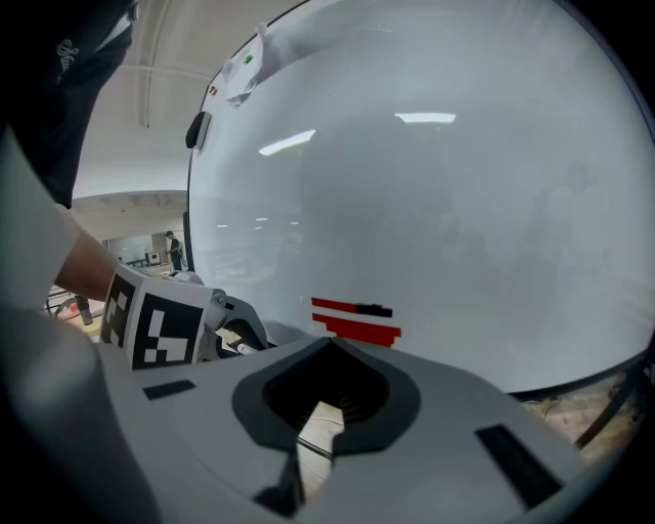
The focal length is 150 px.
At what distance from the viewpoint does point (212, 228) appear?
0.30 m

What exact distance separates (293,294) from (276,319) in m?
0.07

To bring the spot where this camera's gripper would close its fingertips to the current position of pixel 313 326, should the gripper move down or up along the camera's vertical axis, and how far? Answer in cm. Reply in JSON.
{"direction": "down", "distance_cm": 3.2}

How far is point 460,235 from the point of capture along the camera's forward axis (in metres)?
0.10

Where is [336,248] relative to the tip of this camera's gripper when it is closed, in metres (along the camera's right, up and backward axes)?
(0.013, 0.066, -0.050)

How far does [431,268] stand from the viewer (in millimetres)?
116

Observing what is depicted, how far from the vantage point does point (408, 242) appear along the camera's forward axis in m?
0.12

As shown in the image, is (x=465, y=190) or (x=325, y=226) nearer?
(x=465, y=190)

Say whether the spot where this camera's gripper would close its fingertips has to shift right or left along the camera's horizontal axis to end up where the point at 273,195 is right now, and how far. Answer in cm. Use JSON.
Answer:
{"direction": "left", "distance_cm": 6.8}

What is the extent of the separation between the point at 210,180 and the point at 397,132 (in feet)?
1.30

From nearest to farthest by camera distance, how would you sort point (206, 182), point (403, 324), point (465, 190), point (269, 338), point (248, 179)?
point (465, 190) → point (403, 324) → point (248, 179) → point (269, 338) → point (206, 182)

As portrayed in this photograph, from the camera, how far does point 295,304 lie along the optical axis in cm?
19.8

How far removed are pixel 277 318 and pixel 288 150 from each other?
23.7 cm

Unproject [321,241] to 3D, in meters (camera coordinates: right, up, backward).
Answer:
(-0.009, 0.021, -0.164)

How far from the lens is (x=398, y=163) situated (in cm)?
11.5

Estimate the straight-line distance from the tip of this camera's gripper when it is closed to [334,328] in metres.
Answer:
0.07

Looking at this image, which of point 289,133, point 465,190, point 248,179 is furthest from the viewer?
point 248,179

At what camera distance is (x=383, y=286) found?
5.46 inches

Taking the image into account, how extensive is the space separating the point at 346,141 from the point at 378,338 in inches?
8.08

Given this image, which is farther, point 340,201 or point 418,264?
point 340,201

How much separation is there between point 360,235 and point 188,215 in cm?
56.3

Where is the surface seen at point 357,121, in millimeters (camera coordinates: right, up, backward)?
(28, 141, -123)

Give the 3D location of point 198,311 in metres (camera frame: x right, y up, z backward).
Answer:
(-0.104, -0.040, -0.097)

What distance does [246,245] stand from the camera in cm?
23.6

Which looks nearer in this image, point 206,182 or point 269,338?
point 269,338

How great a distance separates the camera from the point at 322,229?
0.16 m

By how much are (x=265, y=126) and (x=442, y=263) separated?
0.963 feet
